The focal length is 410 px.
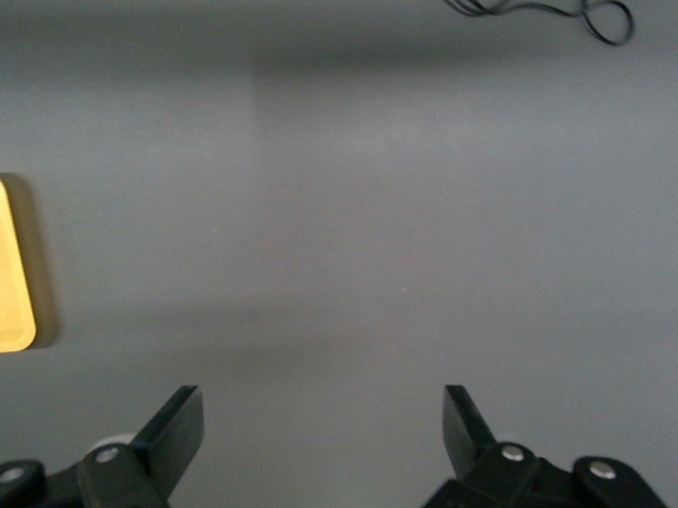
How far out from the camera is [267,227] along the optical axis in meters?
0.593

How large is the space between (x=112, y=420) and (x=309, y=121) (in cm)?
55.8

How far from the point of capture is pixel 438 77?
22.09 inches

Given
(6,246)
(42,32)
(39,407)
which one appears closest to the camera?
(42,32)

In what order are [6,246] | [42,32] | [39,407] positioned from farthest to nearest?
1. [39,407]
2. [6,246]
3. [42,32]

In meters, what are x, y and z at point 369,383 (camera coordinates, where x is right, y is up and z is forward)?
(0.043, -0.200, 0.639)

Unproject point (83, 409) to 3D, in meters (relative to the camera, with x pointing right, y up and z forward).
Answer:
(-0.409, -0.243, 0.642)

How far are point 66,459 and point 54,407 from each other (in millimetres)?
92

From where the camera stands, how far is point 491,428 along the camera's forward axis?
65.5 cm

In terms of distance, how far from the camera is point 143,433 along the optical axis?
0.385 feet

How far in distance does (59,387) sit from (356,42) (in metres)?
0.682

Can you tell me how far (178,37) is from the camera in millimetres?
549

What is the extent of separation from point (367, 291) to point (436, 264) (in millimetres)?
111

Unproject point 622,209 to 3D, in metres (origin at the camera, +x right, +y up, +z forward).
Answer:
(0.411, 0.068, 0.595)

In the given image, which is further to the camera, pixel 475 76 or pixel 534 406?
pixel 534 406

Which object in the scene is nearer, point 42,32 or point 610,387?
point 42,32

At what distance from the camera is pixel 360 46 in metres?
0.553

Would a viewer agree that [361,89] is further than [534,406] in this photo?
No

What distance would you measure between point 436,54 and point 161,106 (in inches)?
15.17

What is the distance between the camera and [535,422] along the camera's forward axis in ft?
2.147

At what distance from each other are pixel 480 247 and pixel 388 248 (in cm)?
13.6

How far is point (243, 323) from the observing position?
0.620 metres

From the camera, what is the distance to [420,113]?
22.40 inches
